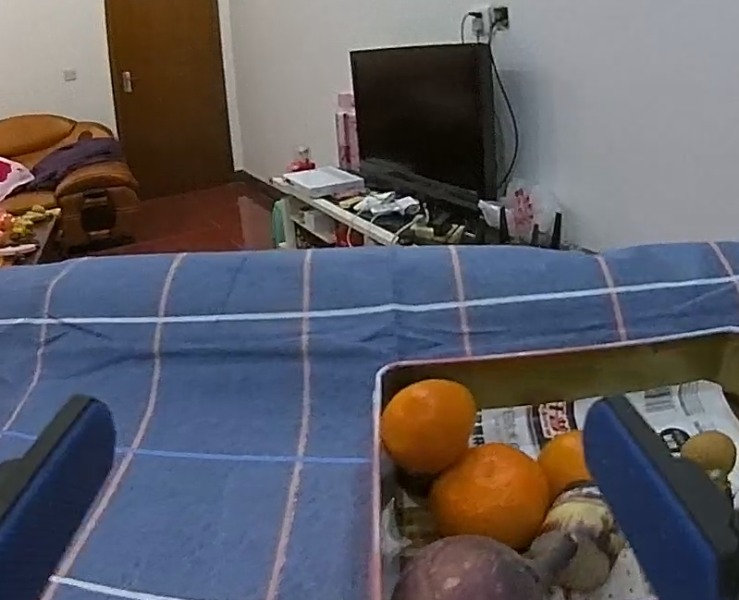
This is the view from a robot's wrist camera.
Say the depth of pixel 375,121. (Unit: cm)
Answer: roughly 199.3 cm
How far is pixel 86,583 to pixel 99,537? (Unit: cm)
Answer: roughly 2.9 cm
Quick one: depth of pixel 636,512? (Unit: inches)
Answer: roughly 3.4 in
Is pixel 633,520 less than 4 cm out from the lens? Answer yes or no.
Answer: no
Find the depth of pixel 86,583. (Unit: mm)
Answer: roughly 192 mm
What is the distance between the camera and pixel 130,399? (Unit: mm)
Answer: roughly 308 mm
